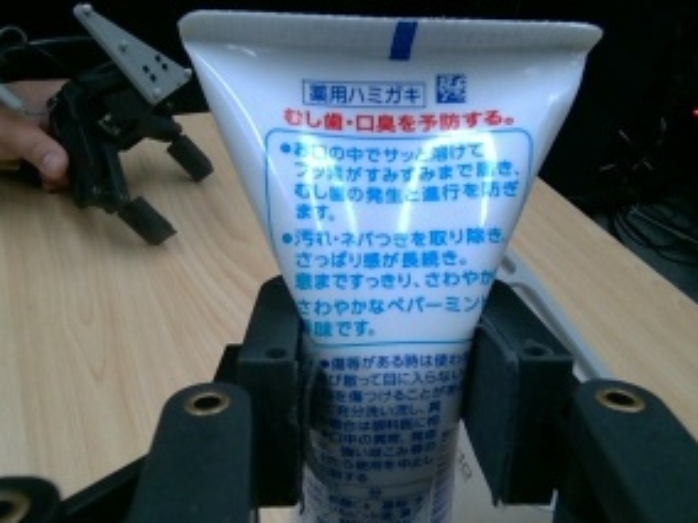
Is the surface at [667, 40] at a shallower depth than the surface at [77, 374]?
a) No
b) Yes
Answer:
a
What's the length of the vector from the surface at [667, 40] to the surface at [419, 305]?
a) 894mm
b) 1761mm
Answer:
b
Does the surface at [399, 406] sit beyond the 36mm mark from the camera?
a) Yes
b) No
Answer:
a
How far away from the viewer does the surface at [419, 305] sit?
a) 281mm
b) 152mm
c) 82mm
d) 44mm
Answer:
c
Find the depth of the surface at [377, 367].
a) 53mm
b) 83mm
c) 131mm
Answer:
b
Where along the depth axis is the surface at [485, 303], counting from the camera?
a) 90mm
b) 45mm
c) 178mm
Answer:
a
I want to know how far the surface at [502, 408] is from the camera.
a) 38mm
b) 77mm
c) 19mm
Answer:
b
